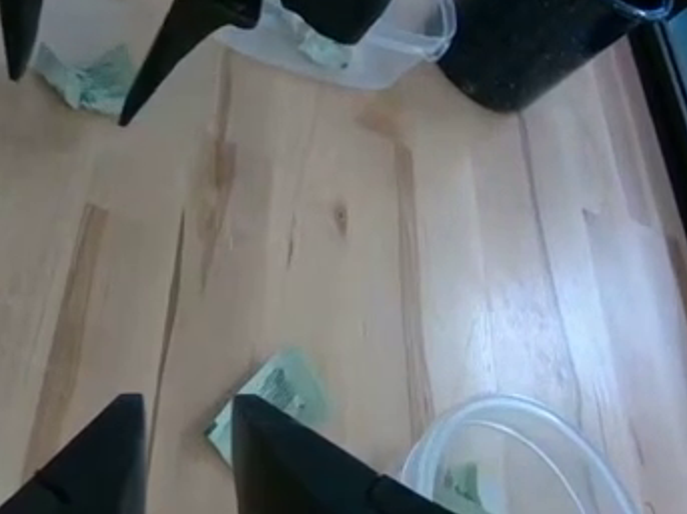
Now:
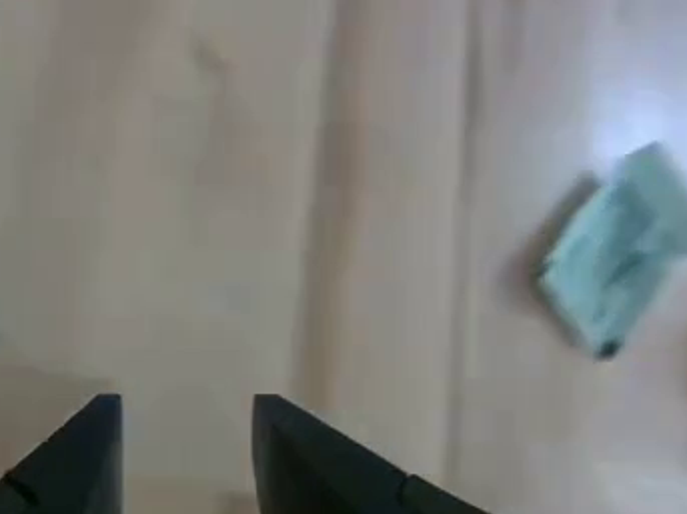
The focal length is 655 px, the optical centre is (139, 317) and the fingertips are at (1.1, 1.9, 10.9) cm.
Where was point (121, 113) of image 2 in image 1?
out of view
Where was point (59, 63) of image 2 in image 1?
out of view
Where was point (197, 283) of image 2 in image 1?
out of view
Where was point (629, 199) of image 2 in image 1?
[279, 380]
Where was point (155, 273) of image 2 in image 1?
out of view
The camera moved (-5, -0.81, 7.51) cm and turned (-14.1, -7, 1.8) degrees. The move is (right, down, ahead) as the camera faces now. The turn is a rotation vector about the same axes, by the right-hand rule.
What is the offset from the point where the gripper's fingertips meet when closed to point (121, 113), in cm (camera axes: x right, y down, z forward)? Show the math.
Match in image 1: out of view, so can't triangulate
Depth ~ 15.8 cm
Right of the camera = (x - centre x) * depth / focal length = (121 - 139) * 15.8 / 655 = -0.4 cm
Down from the camera = (y - centre y) * depth / focal length = (113 - 317) * 15.8 / 655 = -4.9 cm
From the fingertips = (right, down, depth) - fingertips = (-0.4, -4.9, 15.8) - (1.1, 1.9, 10.9) = (-1.5, -6.8, 4.9) cm
Between the fingers? no
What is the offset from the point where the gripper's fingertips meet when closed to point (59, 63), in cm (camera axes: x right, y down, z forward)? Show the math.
Match in image 1: out of view, so can't triangulate
Depth ~ 15.7 cm
Right of the camera = (x - centre x) * depth / focal length = (59 - 139) * 15.7 / 655 = -1.9 cm
Down from the camera = (y - centre y) * depth / focal length = (63 - 317) * 15.7 / 655 = -6.1 cm
From the fingertips = (right, down, depth) - fingertips = (-1.9, -6.1, 15.7) - (1.1, 1.9, 10.9) = (-3.0, -8.0, 4.8) cm
Between the fingers? no
